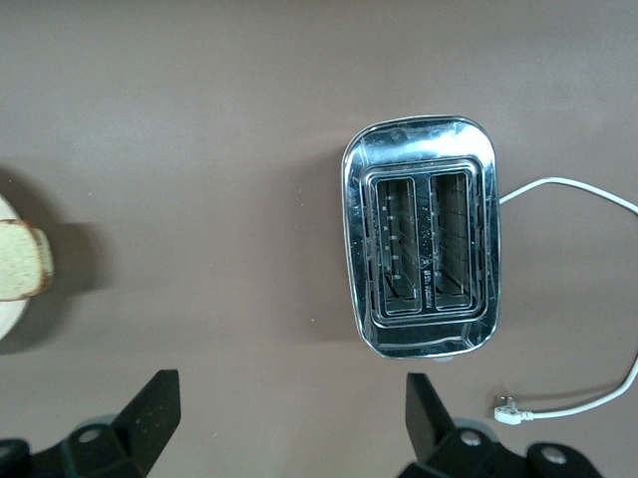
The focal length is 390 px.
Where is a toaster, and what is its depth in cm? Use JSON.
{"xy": [424, 250], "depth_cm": 39.1}
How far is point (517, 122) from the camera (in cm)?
54.0
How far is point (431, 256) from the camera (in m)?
0.39
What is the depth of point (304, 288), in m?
0.59
